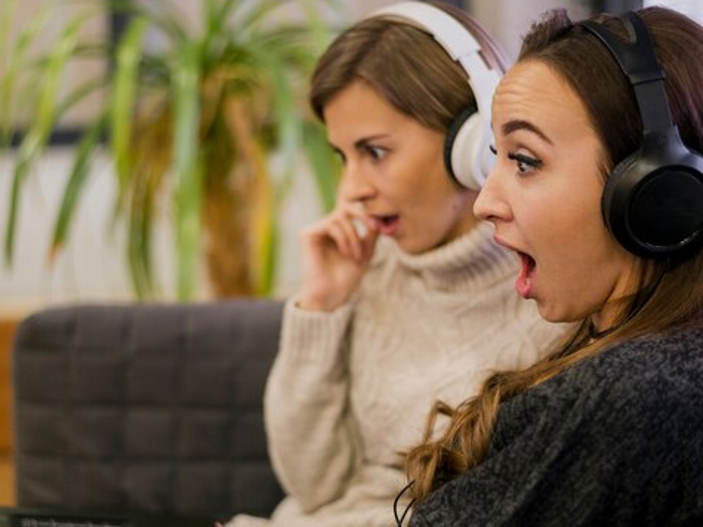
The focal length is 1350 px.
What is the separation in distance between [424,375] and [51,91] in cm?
129

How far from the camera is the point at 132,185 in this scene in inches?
105

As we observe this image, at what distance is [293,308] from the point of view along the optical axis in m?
1.62

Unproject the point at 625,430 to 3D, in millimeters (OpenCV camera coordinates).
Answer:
(183, 111, 906)

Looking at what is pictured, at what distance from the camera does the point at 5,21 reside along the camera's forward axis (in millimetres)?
2711

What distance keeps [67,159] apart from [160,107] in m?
1.66

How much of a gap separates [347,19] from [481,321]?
2.40m

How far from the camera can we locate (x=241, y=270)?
2669mm

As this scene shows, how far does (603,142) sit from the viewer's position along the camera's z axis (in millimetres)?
1006

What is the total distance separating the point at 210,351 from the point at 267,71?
2.97 feet

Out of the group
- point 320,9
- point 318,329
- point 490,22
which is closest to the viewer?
point 318,329

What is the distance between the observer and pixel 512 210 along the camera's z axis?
41.8 inches

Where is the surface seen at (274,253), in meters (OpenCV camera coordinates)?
(-0.14, -0.02, 2.50)

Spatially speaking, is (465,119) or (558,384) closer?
(558,384)

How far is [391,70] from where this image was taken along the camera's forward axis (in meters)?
1.48

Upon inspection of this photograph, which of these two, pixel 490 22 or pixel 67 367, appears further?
pixel 490 22

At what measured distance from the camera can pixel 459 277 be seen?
60.3 inches

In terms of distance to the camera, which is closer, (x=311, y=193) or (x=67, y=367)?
(x=67, y=367)

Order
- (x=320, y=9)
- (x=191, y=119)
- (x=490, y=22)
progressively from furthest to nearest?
(x=320, y=9)
(x=490, y=22)
(x=191, y=119)

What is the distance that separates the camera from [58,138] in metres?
4.28

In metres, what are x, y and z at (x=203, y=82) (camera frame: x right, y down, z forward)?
(-0.29, -0.35, 2.61)

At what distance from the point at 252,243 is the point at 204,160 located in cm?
19

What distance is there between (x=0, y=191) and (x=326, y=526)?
294 cm
